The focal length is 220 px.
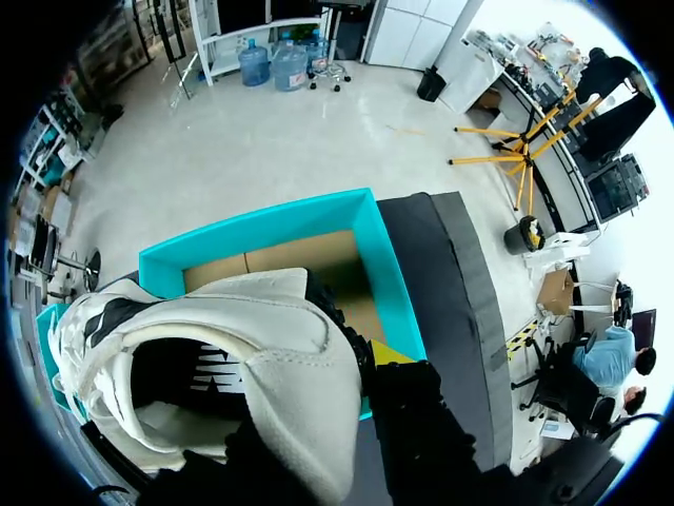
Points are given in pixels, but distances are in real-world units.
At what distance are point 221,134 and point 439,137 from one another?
1.78 m

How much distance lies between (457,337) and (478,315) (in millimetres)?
79

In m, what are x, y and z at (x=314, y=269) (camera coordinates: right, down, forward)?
(-0.067, 0.017, 0.394)

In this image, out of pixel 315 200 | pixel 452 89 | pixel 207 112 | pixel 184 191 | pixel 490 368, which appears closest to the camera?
pixel 315 200

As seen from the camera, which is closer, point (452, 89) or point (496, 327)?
point (496, 327)

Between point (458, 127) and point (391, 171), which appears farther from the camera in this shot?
point (458, 127)

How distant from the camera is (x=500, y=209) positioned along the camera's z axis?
153.5 centimetres

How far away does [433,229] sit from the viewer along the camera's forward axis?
0.47 metres

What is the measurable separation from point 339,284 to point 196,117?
6.652 feet

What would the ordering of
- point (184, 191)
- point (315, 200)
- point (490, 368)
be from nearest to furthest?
point (315, 200)
point (490, 368)
point (184, 191)

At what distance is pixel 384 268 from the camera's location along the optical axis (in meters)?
0.31

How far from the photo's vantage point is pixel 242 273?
0.37 m

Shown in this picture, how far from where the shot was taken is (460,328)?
42.6 centimetres

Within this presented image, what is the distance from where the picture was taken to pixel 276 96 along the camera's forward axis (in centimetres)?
142.3

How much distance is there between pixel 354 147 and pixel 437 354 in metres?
1.42

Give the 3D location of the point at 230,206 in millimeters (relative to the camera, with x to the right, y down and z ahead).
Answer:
(-733, -324, 1166)

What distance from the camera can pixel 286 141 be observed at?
1.33 m

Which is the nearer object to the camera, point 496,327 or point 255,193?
point 496,327

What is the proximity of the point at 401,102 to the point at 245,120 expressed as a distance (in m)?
1.37

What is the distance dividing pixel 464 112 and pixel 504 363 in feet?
8.19

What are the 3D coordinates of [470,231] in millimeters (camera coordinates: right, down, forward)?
(291, -70, 486)

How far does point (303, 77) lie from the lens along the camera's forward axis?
139.4cm

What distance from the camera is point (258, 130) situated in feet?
4.32
